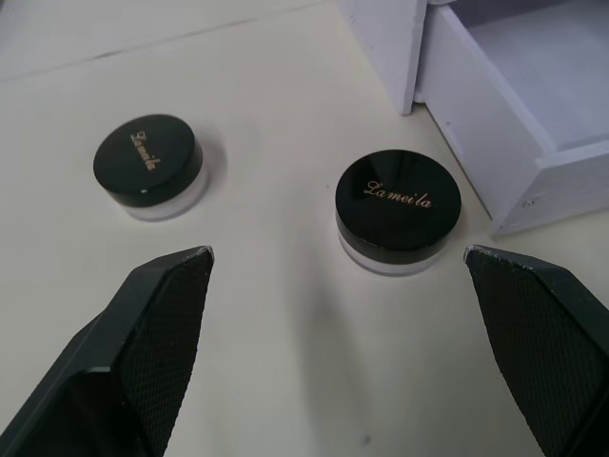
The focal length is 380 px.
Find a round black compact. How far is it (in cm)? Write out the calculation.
Location: (398, 199)
Edges: (336, 212), (460, 212)
Span in the image = 460 − 336 = 124 px
Actual span ≈ 5.0 cm
Distance from the camera = focal length × actual span ÷ span in the image = 380 × 5.0 ÷ 124 = 15.3 cm
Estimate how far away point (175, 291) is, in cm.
7.4
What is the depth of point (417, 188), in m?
0.158
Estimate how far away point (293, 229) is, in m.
0.179
